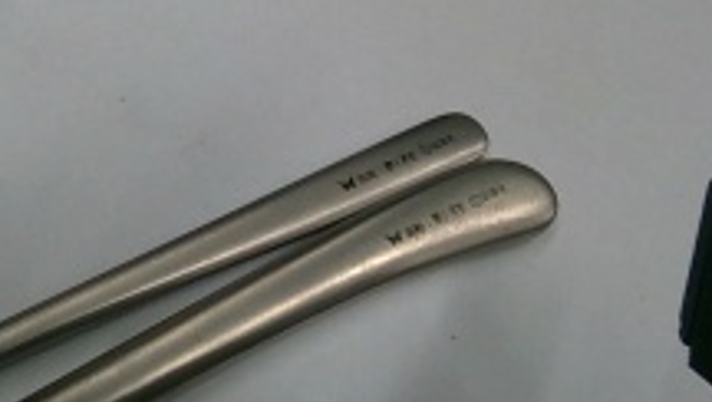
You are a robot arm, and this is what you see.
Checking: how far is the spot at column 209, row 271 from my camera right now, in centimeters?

13.0 cm.

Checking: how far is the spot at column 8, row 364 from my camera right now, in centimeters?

The camera is 11.4 cm from the spot at column 8, row 364.

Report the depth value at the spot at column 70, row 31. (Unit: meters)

It's 0.153 m away.

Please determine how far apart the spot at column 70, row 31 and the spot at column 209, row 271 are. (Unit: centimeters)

roughly 6.7 cm

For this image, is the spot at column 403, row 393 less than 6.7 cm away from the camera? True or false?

false

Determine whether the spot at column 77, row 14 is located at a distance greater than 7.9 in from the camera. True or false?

false

